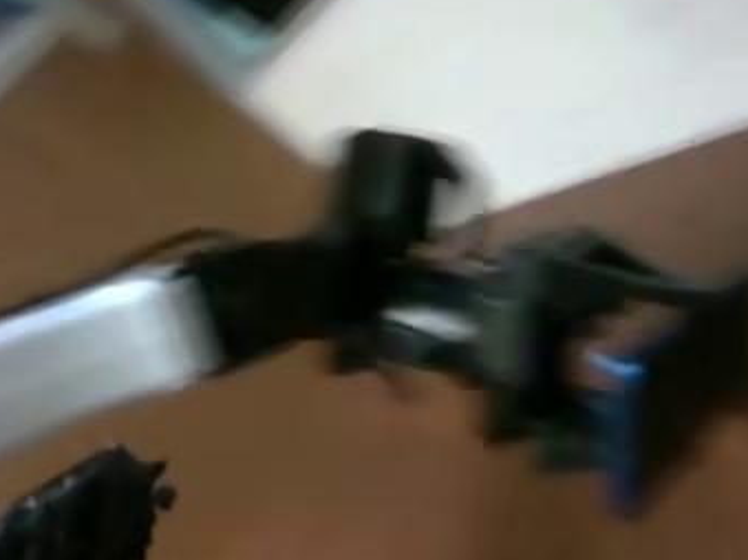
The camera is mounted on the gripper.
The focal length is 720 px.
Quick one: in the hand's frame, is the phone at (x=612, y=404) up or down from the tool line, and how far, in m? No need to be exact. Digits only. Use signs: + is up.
-0.10
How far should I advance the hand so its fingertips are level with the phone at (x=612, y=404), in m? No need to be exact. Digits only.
0.14
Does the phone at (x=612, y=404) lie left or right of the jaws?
right
